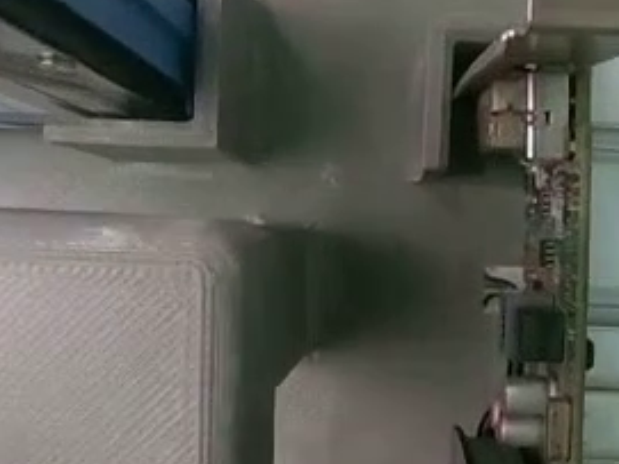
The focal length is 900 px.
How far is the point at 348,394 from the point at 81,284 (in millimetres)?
146

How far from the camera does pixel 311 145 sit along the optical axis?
0.21 metres

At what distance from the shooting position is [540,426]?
0.14 metres

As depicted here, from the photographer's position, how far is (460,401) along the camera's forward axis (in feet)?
0.69

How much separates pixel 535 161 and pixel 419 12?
8.9 centimetres

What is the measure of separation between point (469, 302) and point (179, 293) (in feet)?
0.48

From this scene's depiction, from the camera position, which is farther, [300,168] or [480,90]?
[300,168]

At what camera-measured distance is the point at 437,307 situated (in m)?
0.21

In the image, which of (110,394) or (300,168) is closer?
(110,394)

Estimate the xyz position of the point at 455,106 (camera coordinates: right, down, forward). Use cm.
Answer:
(2.9, -2.5, 17.8)

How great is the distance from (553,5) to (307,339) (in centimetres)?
13.0

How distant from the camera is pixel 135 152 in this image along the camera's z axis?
0.629 ft

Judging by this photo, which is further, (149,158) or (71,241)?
(149,158)

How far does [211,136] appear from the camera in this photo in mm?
176

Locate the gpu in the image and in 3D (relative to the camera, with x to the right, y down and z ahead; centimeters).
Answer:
[528, 414], at (3.6, 3.0, 14.2)

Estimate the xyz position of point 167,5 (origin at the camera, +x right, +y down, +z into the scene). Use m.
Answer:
(-0.024, -0.039, 0.164)

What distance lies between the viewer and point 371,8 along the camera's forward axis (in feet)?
0.71

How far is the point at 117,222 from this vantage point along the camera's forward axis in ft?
0.25
